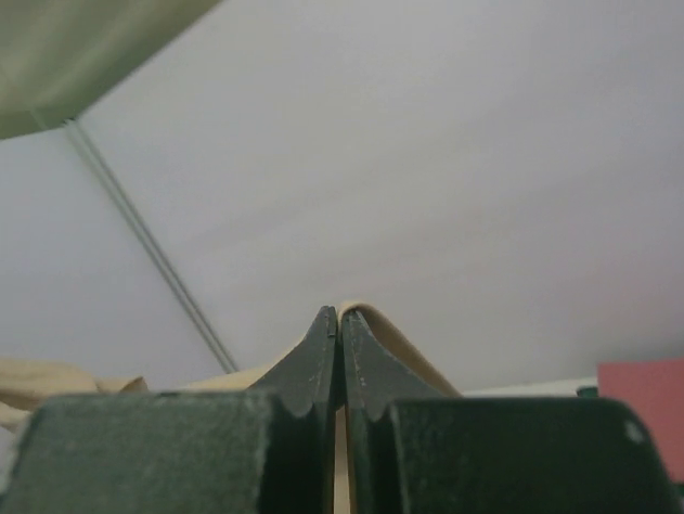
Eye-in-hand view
[request] What is the depth value of the surface at x=31, y=290?
[reply] Around 813 mm
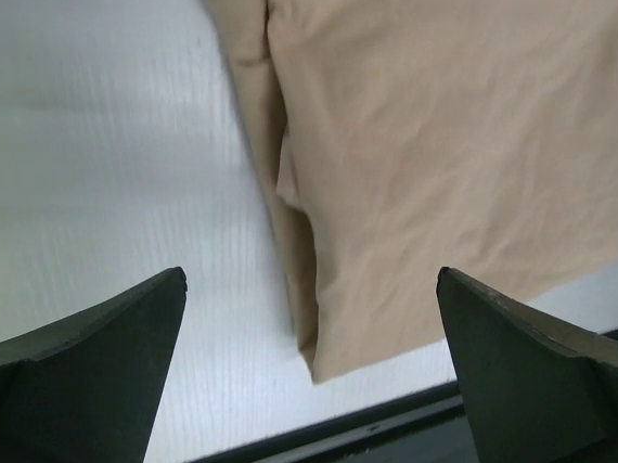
[request] What is the depth value of the surface at x=352, y=344?
[reply] Around 230 mm
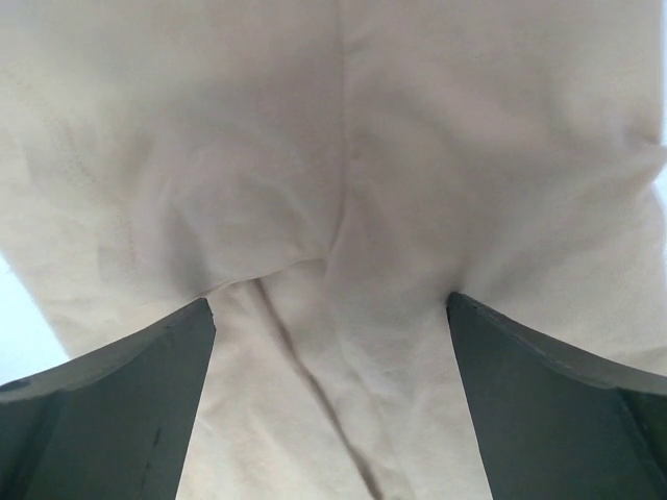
[request] What is the depth value of the surface at x=376, y=458?
[reply] Around 193 mm
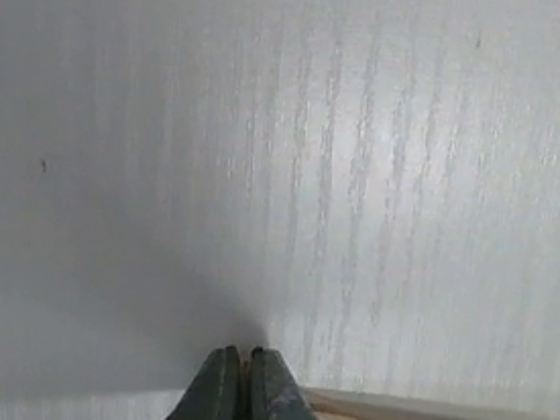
[request] What is the depth value of the surface at x=538, y=153?
[reply] Around 142 mm
